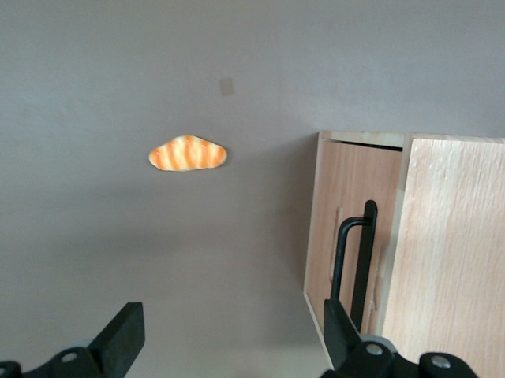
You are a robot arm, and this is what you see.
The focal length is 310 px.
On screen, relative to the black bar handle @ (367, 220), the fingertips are lower.
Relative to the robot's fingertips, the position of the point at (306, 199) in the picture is higher.
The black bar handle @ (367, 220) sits 22.0cm from the gripper's fingertips.
